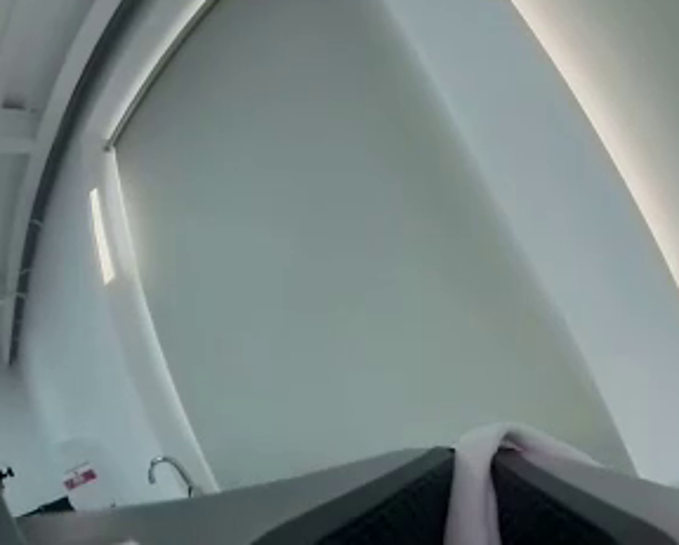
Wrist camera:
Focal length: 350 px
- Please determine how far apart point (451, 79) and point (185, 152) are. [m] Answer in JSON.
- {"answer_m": 1.080}
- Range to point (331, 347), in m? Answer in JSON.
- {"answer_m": 0.998}
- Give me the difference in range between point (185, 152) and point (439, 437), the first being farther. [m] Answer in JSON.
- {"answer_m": 0.532}
